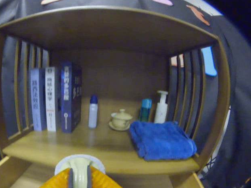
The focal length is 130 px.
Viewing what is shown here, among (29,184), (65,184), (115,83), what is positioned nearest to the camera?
(65,184)

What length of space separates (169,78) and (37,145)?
58.5 centimetres

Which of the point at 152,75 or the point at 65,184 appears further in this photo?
the point at 152,75

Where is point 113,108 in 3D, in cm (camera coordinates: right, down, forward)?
(-5.1, 7.5, 58.0)

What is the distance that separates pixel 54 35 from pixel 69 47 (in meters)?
0.16

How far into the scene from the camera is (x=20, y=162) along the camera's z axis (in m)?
0.24

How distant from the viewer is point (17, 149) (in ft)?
0.73

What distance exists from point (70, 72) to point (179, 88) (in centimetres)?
40.1

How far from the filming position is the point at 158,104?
1.700 ft

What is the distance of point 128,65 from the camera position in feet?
1.92

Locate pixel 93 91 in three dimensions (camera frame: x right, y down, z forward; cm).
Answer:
(-14.1, -1.1, 56.7)

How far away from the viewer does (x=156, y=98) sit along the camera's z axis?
23.64 inches

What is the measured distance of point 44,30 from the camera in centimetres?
29.6

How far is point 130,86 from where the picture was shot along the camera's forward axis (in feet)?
1.93

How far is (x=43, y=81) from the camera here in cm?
38.0

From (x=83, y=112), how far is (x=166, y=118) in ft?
1.22

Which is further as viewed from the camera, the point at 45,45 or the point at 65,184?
the point at 45,45
